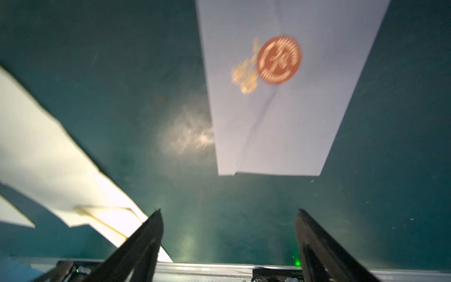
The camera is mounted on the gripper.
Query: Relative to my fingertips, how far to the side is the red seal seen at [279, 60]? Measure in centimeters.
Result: right 3.7
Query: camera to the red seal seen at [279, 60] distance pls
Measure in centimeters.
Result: 11.2
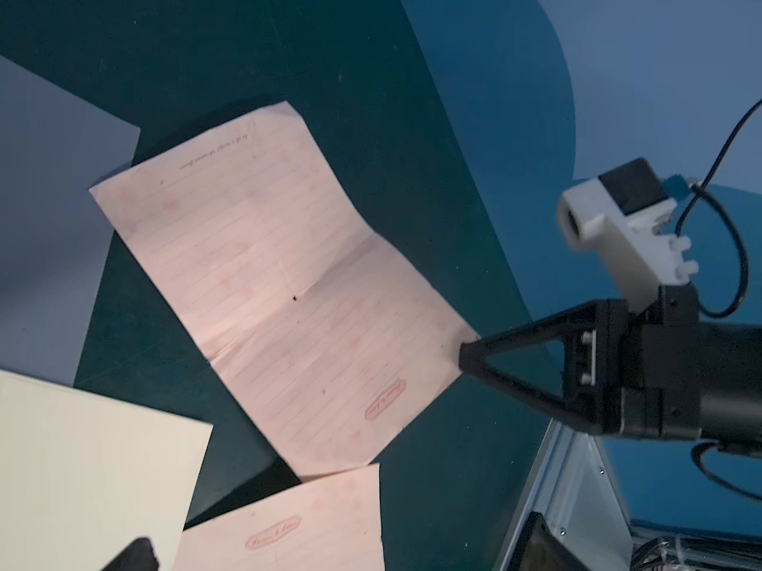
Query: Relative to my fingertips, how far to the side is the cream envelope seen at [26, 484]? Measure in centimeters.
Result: left 13.3
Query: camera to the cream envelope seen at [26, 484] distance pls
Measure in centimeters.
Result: 16.8
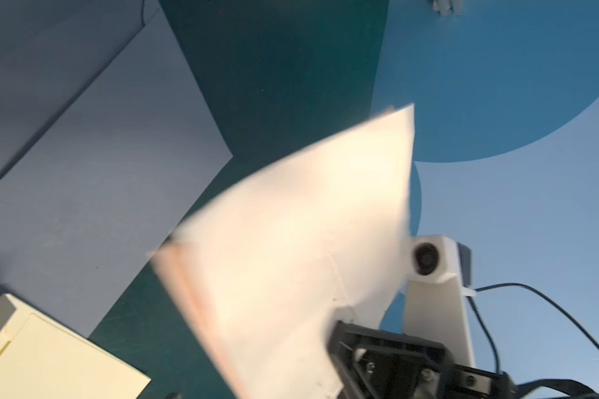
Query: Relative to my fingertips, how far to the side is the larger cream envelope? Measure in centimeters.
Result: left 13.3
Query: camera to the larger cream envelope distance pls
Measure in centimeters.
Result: 14.0
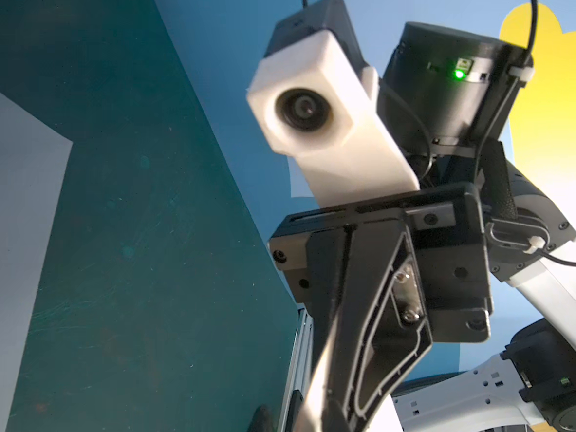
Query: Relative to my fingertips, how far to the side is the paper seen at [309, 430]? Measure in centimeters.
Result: right 0.3
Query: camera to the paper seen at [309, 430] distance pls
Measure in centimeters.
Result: 9.6
